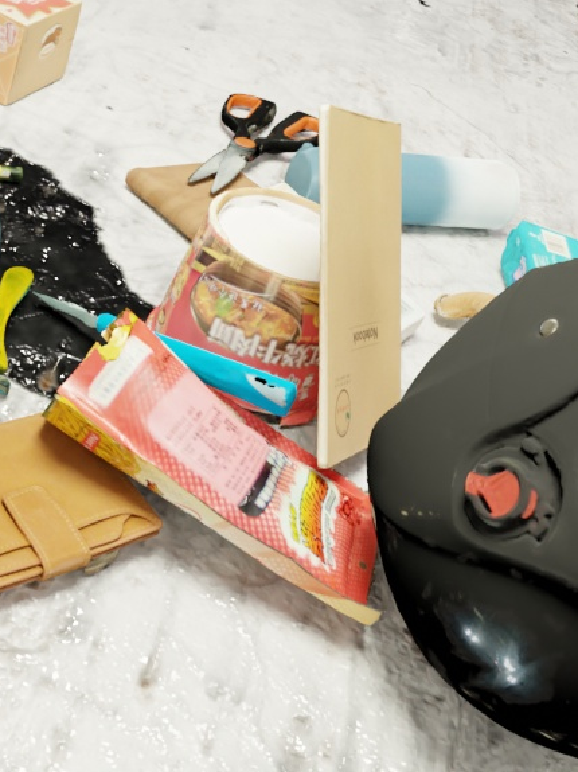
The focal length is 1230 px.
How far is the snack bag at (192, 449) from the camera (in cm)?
69.5
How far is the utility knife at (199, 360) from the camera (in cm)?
77.2
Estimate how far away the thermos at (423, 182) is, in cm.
106.9
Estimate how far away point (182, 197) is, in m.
0.981
